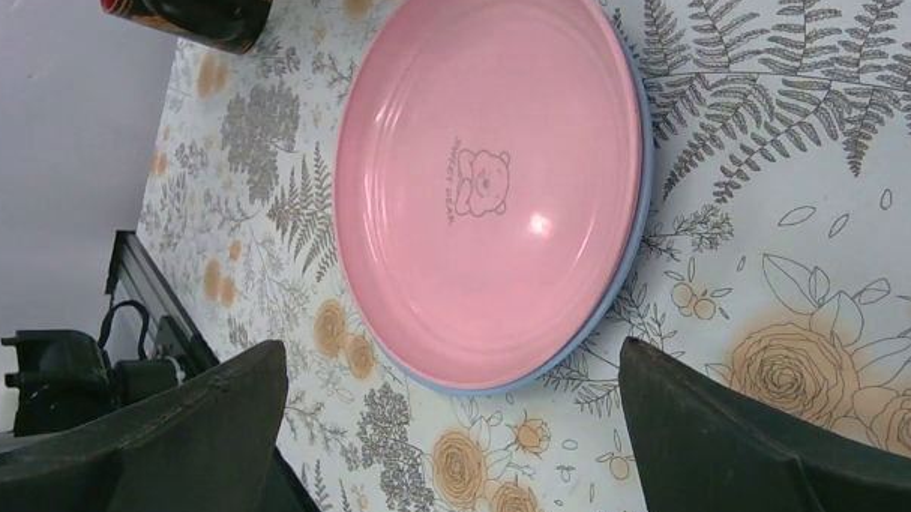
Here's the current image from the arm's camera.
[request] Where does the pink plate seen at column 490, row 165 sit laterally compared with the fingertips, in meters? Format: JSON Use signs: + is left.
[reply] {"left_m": -0.016}
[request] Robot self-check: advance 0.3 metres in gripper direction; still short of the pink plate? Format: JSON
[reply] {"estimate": false}
